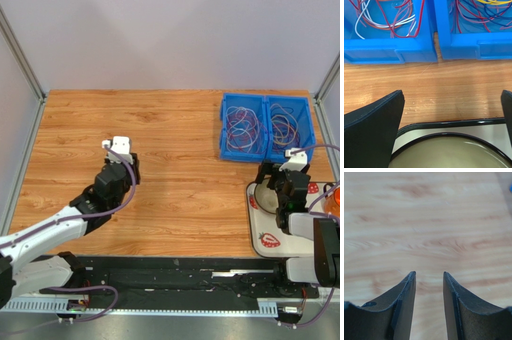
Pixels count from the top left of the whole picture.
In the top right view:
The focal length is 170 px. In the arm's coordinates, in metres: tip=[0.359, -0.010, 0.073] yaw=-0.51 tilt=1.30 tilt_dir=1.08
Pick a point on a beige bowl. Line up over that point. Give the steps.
Beige bowl: pixel (452, 157)
Where the gripper would land: (456, 110)
Offset right in the picture ≈ 0.001 m
Offset up in the picture ≈ -0.050 m
Picture right, in the arm's axes = (cos(yaw), sin(yaw)) = (cos(-0.51), sin(-0.51)) = (0.873, -0.488)
Picture up, in the arm's axes = (-sin(yaw), cos(yaw)) = (0.488, 0.873)
Move = offset right × picture right + offset up × picture up = 0.001 × (0.873, -0.488) + (-0.050) × (0.488, 0.873) = (-0.024, -0.044) m
Goal = tip + move = (0.359, -0.010) + (-0.024, -0.044) = (0.335, -0.054) m
Distance to move = √((-0.024)² + (-0.044)²) = 0.050 m
Lined up before moving (within 0.02 m)? 0.050 ≥ 0.02, so no
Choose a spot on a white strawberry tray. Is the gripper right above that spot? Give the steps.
White strawberry tray: pixel (444, 124)
Where the gripper would land: (456, 110)
Offset right in the picture ≈ -0.011 m
Offset up in the picture ≈ -0.019 m
Picture right, in the arm's axes = (cos(yaw), sin(yaw)) = (cos(-0.51), sin(-0.51)) = (0.873, -0.488)
Picture up, in the arm's axes = (-sin(yaw), cos(yaw)) = (0.488, 0.873)
Move = offset right × picture right + offset up × picture up = -0.011 × (0.873, -0.488) + (-0.019) × (0.488, 0.873) = (-0.019, -0.011) m
Goal = tip + move = (0.359, -0.010) + (-0.019, -0.011) = (0.340, -0.021) m
Distance to move = √((-0.019)² + (-0.011)²) = 0.022 m
Lined up (within 0.02 m)? 0.022 ≥ 0.02, so no
